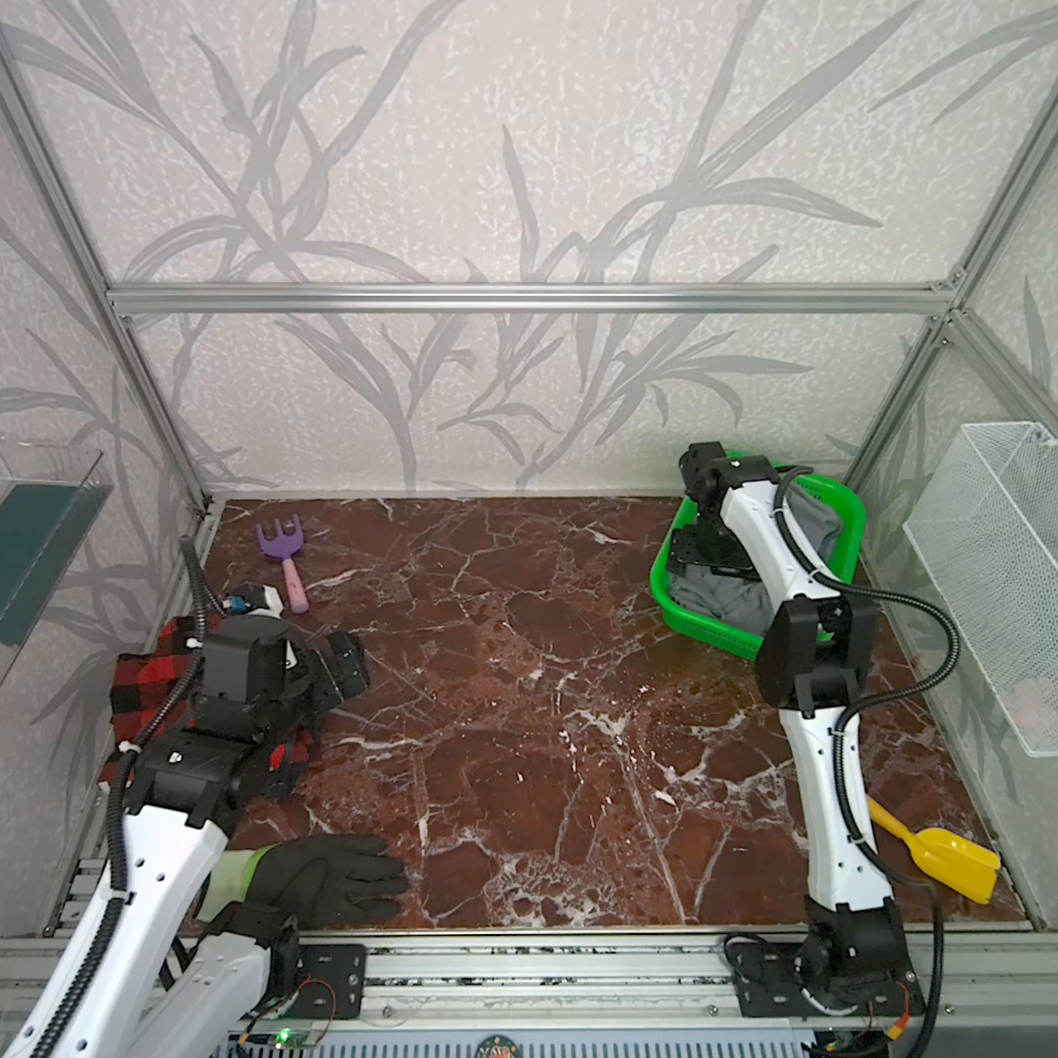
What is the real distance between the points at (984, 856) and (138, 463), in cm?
130.8
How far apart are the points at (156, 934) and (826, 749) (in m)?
0.611
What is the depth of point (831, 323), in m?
1.034
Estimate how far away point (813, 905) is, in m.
0.700
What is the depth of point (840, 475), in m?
1.251
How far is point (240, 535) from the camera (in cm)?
119.6
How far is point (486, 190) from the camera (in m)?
0.883
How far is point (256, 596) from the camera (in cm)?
67.7
